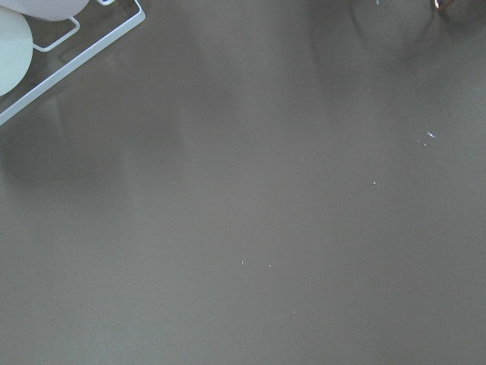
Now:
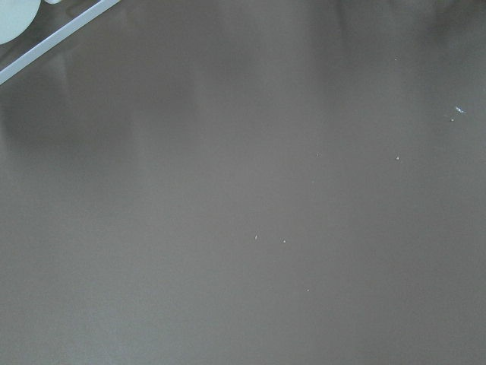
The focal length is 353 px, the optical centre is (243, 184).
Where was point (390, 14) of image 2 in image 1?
[361, 48]
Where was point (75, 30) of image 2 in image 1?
[67, 74]
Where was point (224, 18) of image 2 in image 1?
[205, 58]
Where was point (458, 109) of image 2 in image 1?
[430, 134]
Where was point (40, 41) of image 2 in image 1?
[35, 85]
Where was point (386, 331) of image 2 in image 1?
[371, 349]
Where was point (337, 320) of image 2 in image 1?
[323, 340]
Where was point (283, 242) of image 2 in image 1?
[269, 266]
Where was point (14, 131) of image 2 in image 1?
[12, 170]
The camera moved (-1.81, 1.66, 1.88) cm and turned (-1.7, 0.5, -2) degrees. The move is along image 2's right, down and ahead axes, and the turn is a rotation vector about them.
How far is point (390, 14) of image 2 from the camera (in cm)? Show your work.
Match in image 1: (361, 48)
Lens distortion: small
With the camera's turn undone = (361, 48) rotated by (1.7, -0.5, 2) degrees = (364, 40)
Parallax in x = 364 − 390 = -26 px
Pixels from centre = 364 − 243 = 121 px
Depth = (focal length × move right − pixels from centre × move ahead) ÷ parallax = (353 × (-1.81) − 121 × 1.88) ÷ (-26) = (-638.93 − 227.48) ÷ (-26) = -866.41 ÷ (-26) = 33.3 cm
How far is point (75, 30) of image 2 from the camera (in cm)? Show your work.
Match in image 1: (67, 74)
Lens distortion: small
With the camera's turn undone = (67, 74) rotated by (1.7, -0.5, 2) degrees = (66, 56)
Parallax in y = 56 − 30 = 26 px
Pixels from centre = 56 − 184 = -128 px
Depth = (focal length × move down − pixels from centre × move ahead) ÷ parallax = (353 × 1.66 − (-128) × 1.88) ÷ 26 = (585.98 − (-240.64)) ÷ 26 = 826.62 ÷ 26 = 31.8 cm
